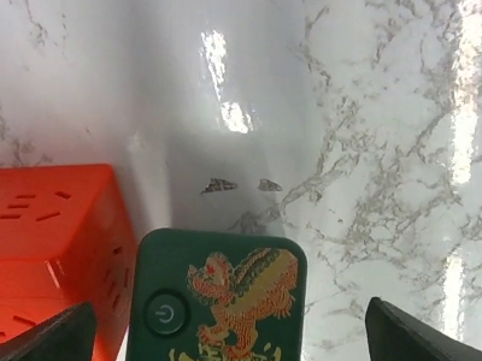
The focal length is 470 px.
1. How far across, left or right, is the dark green cube near <216, 319> from the jaws in centimetres? Positive means right.
-0.4
2. How far ahead, along the approach direction, is the red socket cube near <17, 261> from the gripper fingers in centimetres?
0.8
3. So is the red socket cube near <17, 261> left of the fingers, or right of them?
left
